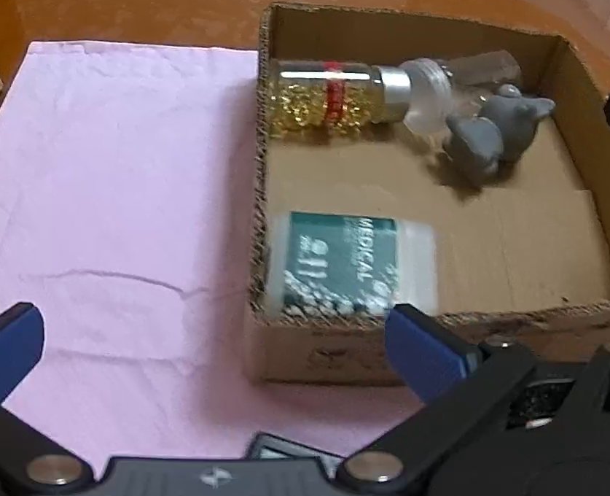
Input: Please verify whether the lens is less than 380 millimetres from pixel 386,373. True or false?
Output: True
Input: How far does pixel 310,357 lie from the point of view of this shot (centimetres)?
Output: Pixel 310,357 sits about 24.8 centimetres away.
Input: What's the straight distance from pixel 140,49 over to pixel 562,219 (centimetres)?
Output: It comes to 35.3 centimetres.
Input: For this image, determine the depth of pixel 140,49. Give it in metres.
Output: About 0.411 metres from the camera.
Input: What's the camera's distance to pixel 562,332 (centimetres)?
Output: Around 24.9 centimetres.
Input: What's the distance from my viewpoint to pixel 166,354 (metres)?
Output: Approximately 0.280 metres.
